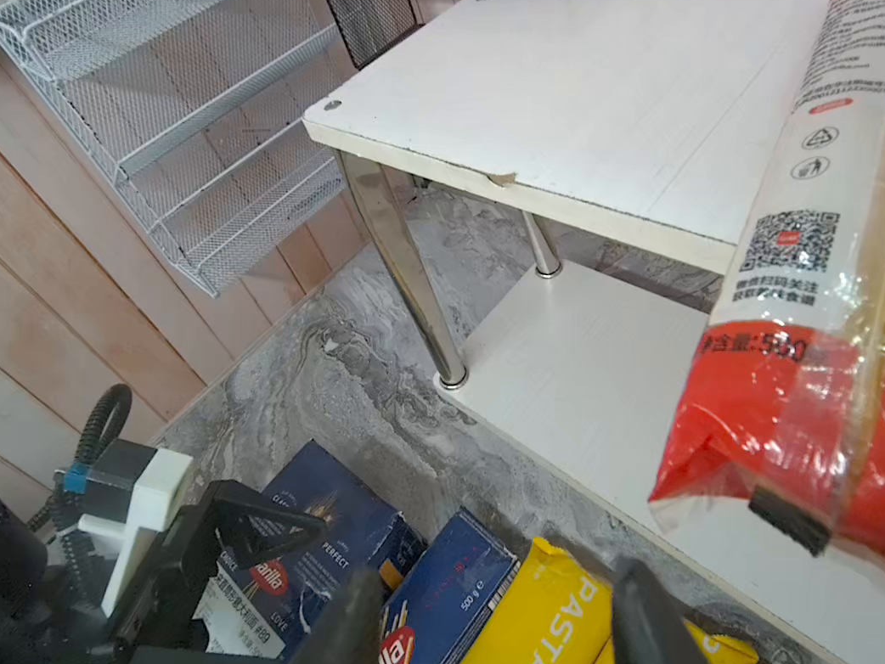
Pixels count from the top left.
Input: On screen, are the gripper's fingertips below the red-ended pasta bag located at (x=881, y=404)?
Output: yes
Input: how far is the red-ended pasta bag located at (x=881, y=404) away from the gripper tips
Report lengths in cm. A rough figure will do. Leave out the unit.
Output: 10
